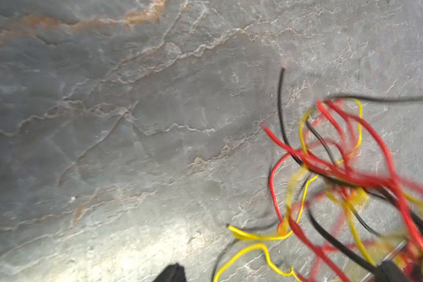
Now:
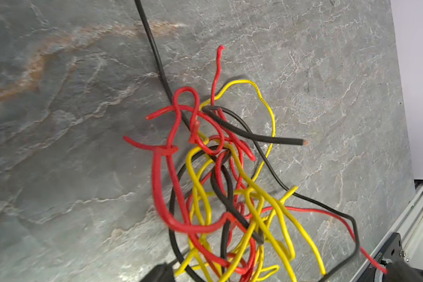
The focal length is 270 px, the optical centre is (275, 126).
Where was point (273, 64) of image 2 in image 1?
[333, 45]
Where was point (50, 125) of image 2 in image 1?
[163, 53]
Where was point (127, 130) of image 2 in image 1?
[216, 73]
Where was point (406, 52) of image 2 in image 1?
out of view
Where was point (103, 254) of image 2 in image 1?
[186, 176]
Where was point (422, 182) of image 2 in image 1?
out of view
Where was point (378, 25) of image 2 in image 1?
out of view
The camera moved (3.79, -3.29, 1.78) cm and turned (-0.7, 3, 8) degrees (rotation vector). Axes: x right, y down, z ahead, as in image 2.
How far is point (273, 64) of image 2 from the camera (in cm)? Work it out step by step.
Match in image 1: (333, 45)
Lens distortion: small, but non-square pixels can throw off triangulation
Depth by eye ≈ 28.1 cm
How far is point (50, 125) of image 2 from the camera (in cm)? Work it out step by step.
Match in image 1: (163, 53)
Lens distortion: small, but non-square pixels can throw off triangulation
Depth by eye ≈ 14.5 cm
